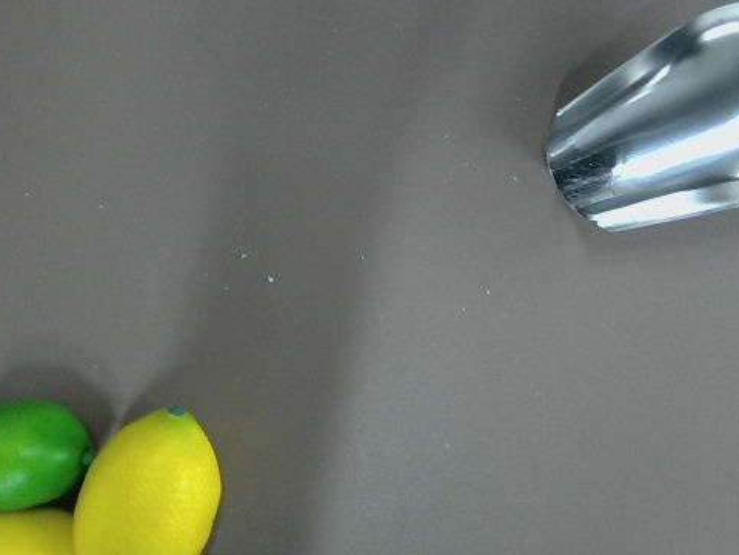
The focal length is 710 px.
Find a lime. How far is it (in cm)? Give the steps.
Location: (14, 454)
Endpoints: (9, 403), (26, 508)
Span in the image = sqrt((26 - 9)^2 + (508 - 403)^2) = 106 px
Real span: about 5.2 cm
Distance from the camera = focal length * real span / span in the image = 710 * 5.2 / 106 = 34.8 cm
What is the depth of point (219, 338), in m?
0.388
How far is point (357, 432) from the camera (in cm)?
38.8
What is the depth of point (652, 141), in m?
0.366
